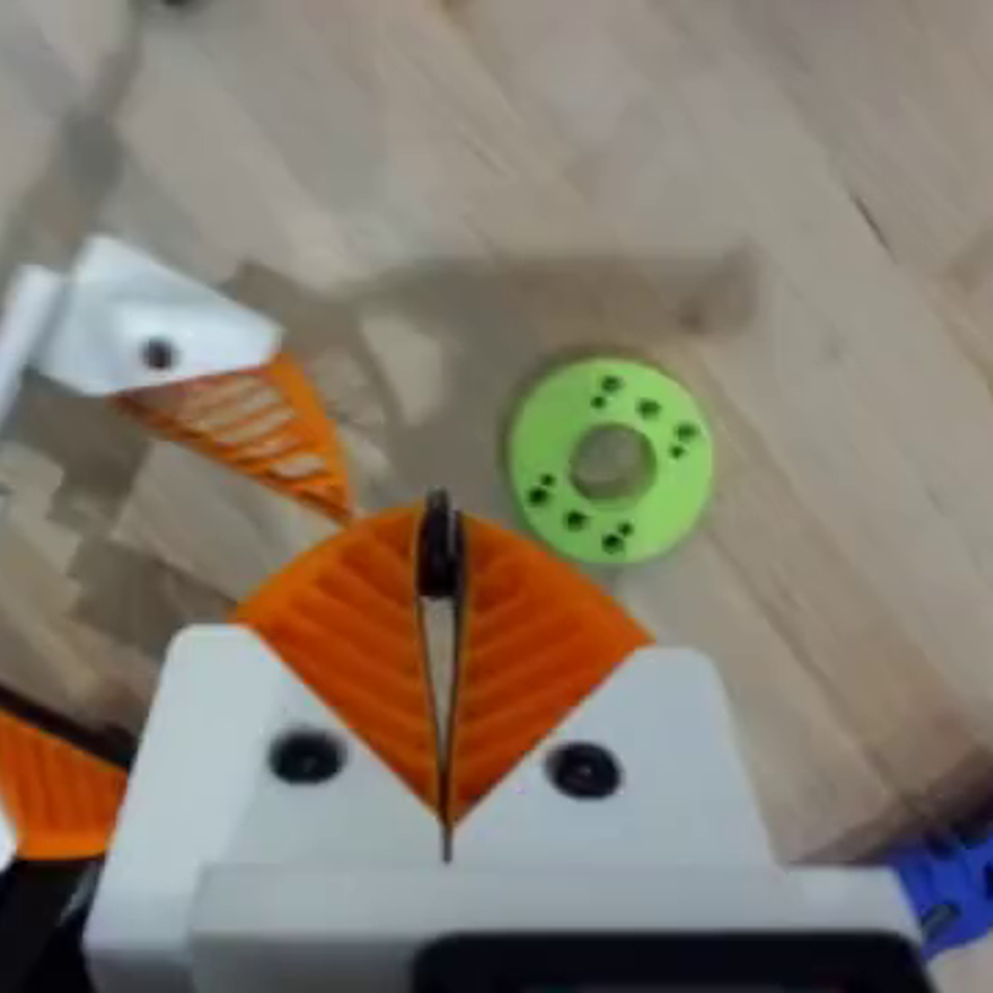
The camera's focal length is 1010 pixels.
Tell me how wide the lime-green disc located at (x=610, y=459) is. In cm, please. 8.9cm
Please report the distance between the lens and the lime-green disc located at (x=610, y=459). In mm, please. 452mm
